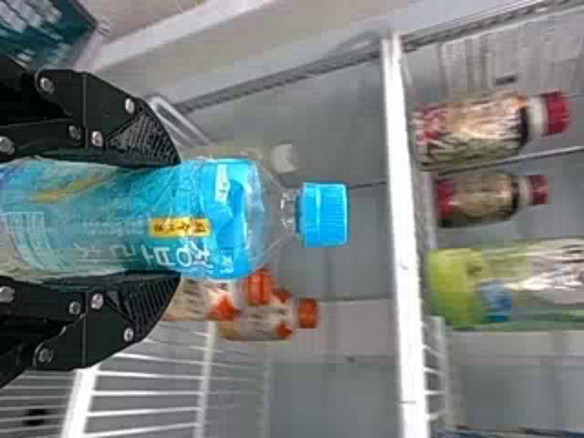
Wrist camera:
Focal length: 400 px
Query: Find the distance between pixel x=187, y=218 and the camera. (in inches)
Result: About 7 in.
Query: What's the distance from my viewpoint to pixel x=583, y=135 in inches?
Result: I'd estimate 20 in.
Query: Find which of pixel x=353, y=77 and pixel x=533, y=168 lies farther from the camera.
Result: Pixel x=533, y=168 is further.
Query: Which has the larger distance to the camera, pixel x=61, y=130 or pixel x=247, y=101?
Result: pixel x=247, y=101
